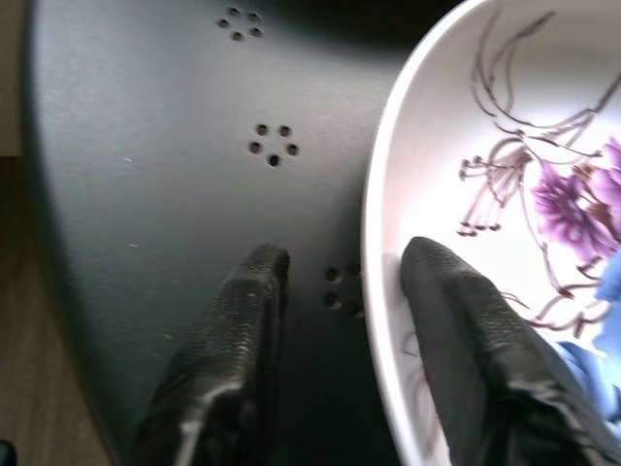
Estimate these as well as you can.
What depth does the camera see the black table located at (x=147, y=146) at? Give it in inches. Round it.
5in
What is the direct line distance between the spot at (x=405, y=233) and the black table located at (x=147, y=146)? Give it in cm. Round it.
8cm
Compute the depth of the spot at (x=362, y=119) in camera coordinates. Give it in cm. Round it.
13cm
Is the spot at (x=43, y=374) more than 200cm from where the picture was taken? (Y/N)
N
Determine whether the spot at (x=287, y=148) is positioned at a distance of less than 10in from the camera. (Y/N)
Y
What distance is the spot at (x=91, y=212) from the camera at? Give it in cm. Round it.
11cm
